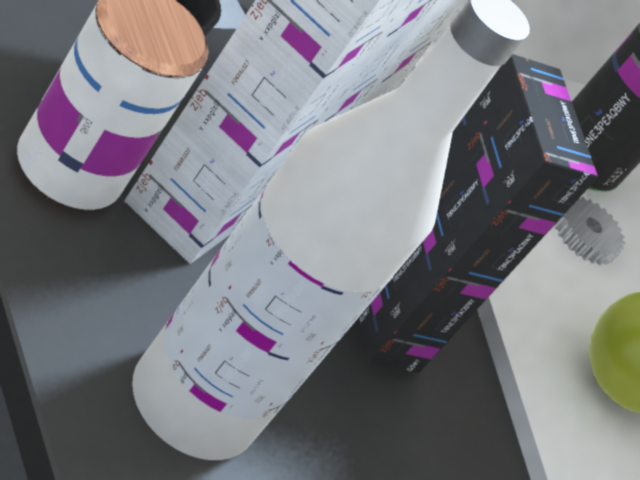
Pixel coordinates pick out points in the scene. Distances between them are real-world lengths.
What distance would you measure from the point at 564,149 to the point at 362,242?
0.586ft

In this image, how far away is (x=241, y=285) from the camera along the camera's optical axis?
0.829 meters

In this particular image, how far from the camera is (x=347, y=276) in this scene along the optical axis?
2.633ft

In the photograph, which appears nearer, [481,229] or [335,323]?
[335,323]

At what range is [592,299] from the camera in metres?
1.147

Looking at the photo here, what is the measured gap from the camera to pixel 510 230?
94.0 cm

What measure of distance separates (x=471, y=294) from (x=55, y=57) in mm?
297

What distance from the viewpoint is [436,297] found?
3.202 feet

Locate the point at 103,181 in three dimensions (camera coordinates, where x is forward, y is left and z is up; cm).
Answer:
(95.6, 12.1, 3.3)

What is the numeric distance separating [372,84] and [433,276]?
0.432ft

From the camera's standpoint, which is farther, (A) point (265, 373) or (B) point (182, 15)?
(B) point (182, 15)

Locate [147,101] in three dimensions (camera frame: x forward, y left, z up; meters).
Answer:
(0.913, 0.092, 0.074)

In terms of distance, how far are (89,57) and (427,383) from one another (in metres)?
0.290

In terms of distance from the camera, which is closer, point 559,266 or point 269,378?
point 269,378

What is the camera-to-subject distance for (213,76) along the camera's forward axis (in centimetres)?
92.8

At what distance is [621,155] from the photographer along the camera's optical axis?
1.202m

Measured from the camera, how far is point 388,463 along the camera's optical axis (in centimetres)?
97.0
